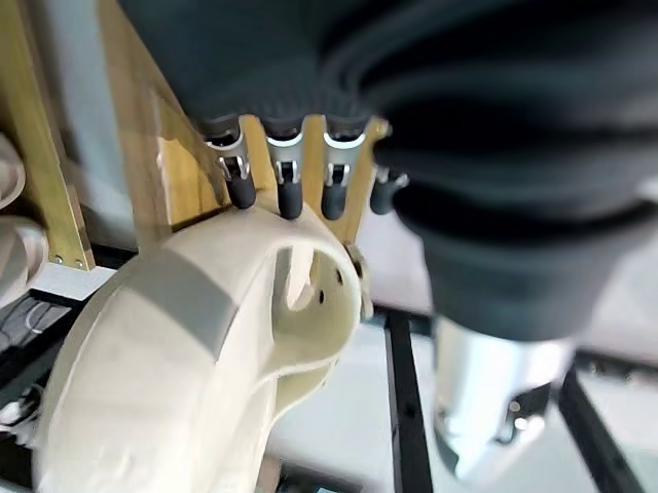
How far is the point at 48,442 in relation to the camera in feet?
0.315

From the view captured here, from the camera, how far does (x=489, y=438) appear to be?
0.117 meters

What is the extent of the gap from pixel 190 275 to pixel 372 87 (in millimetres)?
93

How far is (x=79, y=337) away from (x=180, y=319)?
0.114 feet

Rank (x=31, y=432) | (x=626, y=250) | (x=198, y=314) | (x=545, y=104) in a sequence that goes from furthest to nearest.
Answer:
(x=31, y=432) > (x=198, y=314) > (x=626, y=250) > (x=545, y=104)

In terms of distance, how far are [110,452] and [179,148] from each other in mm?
108

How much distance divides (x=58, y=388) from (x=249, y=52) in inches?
4.75

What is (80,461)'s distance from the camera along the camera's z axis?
94 mm

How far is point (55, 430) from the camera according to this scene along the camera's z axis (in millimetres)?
97

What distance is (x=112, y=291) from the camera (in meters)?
0.123

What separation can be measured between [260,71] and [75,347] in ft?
0.360

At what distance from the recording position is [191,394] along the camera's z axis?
10.8 cm

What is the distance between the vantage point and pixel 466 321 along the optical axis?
7.7 centimetres

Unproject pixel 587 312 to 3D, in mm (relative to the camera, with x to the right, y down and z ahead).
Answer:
(58, 11, 74)

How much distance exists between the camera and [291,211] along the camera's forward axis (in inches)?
6.37

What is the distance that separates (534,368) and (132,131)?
15.6 centimetres

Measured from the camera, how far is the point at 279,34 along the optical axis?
60mm

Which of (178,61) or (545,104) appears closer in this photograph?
(545,104)

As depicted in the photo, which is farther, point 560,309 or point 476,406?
point 476,406

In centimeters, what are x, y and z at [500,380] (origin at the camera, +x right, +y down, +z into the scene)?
(4.5, 3.1, 8.9)

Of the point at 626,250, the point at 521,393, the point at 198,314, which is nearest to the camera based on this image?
the point at 626,250

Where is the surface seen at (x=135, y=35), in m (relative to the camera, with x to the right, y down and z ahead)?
(-0.066, -0.076, 0.104)

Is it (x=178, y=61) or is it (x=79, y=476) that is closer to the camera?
(x=178, y=61)
